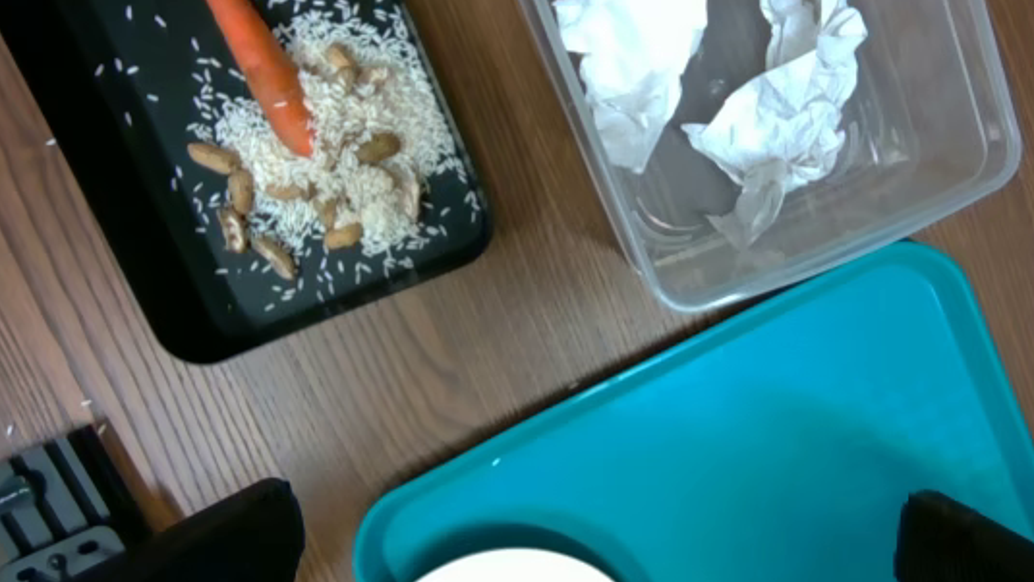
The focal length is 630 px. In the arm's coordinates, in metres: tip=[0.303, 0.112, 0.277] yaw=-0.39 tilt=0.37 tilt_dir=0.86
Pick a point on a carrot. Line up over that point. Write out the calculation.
Carrot: at (261, 58)
Spot straight below the gripper: (544, 299)
Error right in the picture ≈ -0.146 m
Error up in the picture ≈ 0.128 m
Picture right, in the arm's axes = (cos(yaw), sin(yaw)) = (cos(-0.39), sin(-0.39)) = (0.925, -0.380)
Picture up, in the arm's axes = (-sin(yaw), cos(yaw)) = (0.380, 0.925)
Move = error right * picture right + error up * picture up = -0.146 * (0.925, -0.380) + 0.128 * (0.380, 0.925) = (-0.086, 0.174) m
New position = tip + move = (0.303, 0.112) + (-0.086, 0.174) = (0.217, 0.286) m
Distance to move = sqrt((-0.086)^2 + 0.174^2) = 0.194 m
Already lined up (within 0.02 m)? 0.194 >= 0.02, so no
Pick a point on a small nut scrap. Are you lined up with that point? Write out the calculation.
Small nut scrap: at (265, 246)
Spot straight below the gripper: (544, 299)
Error right in the picture ≈ -0.156 m
Error up in the picture ≈ 0.031 m
Picture right, in the arm's axes = (cos(yaw), sin(yaw)) = (cos(-0.39), sin(-0.39)) = (0.925, -0.380)
Picture up, in the arm's axes = (-sin(yaw), cos(yaw)) = (0.380, 0.925)
Move = error right * picture right + error up * picture up = -0.156 * (0.925, -0.380) + 0.031 * (0.380, 0.925) = (-0.133, 0.088) m
New position = tip + move = (0.303, 0.112) + (-0.133, 0.088) = (0.170, 0.200) m
Distance to move = sqrt((-0.133)^2 + 0.088^2) = 0.159 m
Lined up (within 0.02 m)? 0.159 >= 0.02, so no
